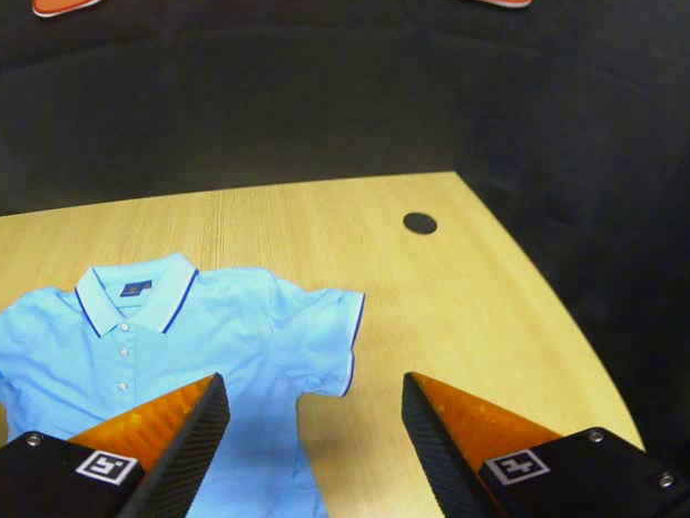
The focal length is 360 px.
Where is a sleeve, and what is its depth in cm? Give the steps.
Location: (313, 315)
Endpoints: (273, 331), (353, 344)
Apparent size = √((353 − 273)² + (344 − 331)²) = 81 px
Physical size ≈ 8.6 cm
Distance = focal length × physical size ÷ apparent size = 360 × 8.6 ÷ 81 = 38.2 cm
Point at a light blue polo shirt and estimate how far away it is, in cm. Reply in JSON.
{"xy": [95, 347], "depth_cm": 33.2}
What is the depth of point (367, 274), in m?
0.43
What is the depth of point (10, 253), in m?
0.44
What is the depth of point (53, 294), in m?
0.37
